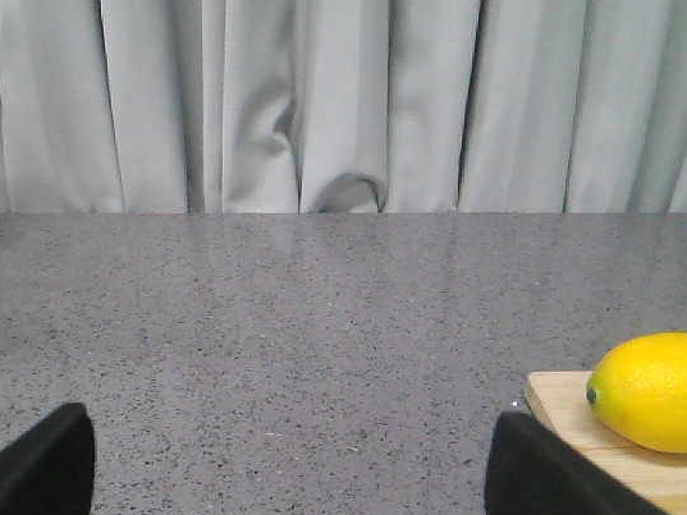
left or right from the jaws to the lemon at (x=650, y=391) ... Right.
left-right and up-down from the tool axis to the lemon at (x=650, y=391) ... 190 millimetres right, then 105 millimetres down.
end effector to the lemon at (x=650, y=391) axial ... 193 millimetres.
